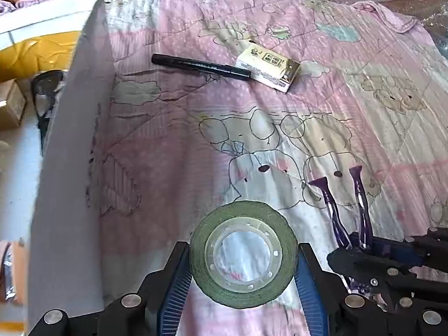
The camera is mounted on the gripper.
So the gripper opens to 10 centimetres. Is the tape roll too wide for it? Nope.
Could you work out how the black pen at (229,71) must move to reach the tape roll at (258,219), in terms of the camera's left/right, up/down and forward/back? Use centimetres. 2.4 centimetres to the right / 15.2 centimetres down / 20.2 centimetres back.
